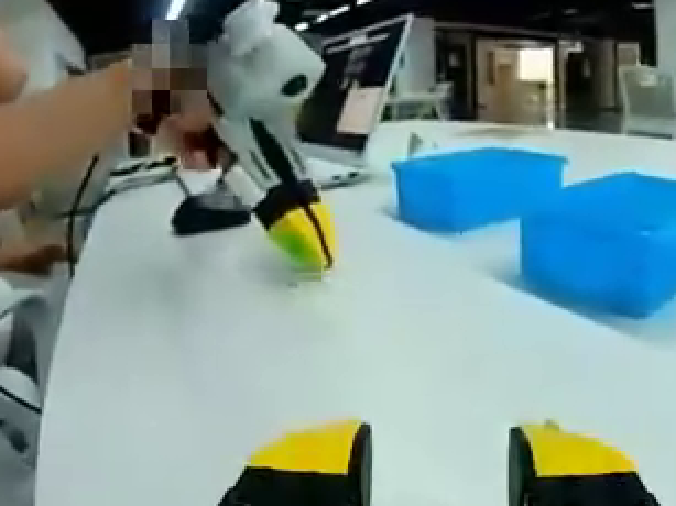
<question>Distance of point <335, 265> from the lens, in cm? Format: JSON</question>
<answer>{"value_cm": 37.9}</answer>
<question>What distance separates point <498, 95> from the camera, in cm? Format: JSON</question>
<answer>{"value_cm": 417.3}</answer>
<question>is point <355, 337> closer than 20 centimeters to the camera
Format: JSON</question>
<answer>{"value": false}</answer>
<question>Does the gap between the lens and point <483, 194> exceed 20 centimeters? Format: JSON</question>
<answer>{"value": true}</answer>
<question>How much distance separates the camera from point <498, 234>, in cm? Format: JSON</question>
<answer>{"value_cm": 40.6}</answer>
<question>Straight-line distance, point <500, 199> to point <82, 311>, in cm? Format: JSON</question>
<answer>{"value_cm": 39.2}</answer>
